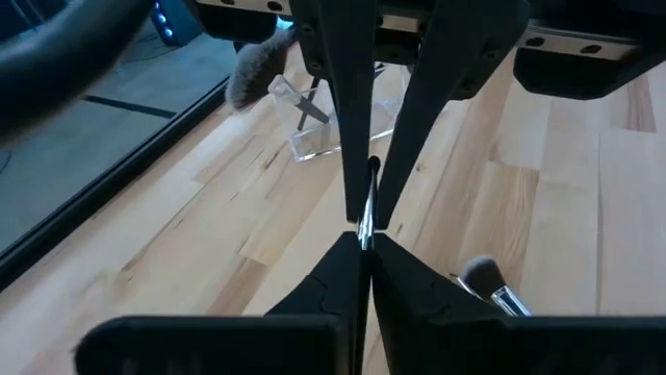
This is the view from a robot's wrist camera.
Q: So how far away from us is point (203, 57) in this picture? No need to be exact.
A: 2817mm
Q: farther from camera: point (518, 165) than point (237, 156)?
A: no
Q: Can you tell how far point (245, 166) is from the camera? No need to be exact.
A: 371mm
